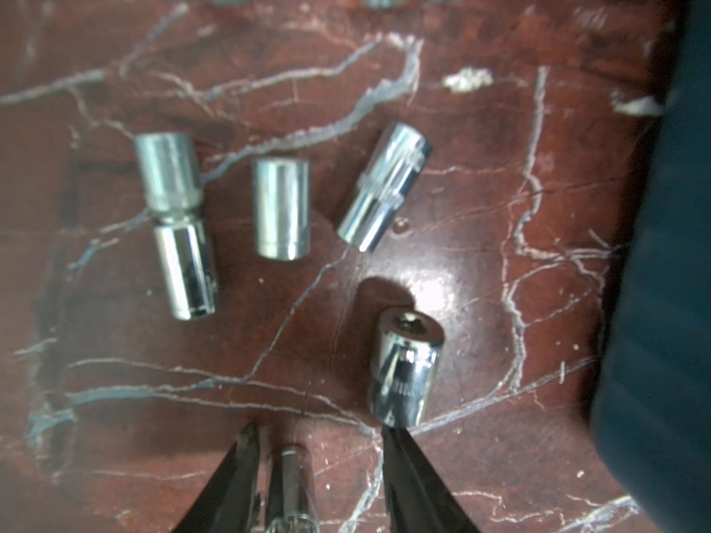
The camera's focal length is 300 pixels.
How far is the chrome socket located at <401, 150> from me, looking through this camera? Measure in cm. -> 6.2 centimeters
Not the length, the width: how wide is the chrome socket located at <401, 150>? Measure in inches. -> 0.4 inches
